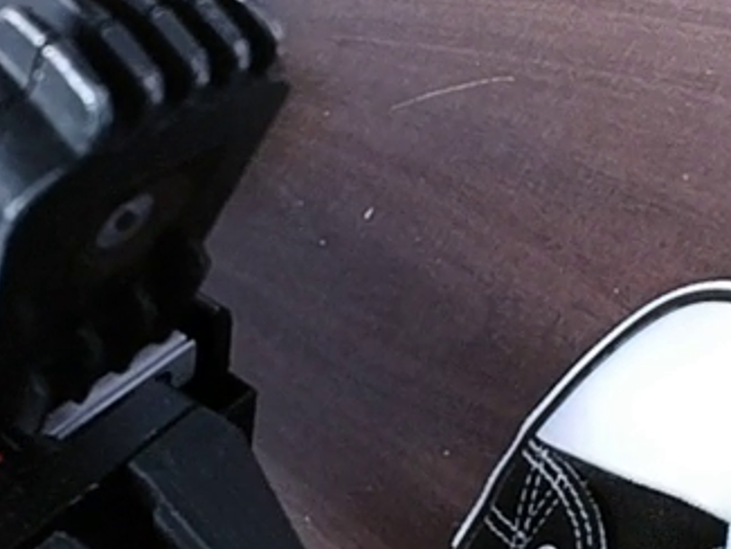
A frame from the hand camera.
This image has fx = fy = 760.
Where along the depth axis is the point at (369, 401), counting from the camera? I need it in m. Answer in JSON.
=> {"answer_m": 0.246}
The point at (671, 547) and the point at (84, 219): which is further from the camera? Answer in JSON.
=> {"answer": "point at (671, 547)"}
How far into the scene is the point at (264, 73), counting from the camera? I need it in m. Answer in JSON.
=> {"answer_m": 0.069}
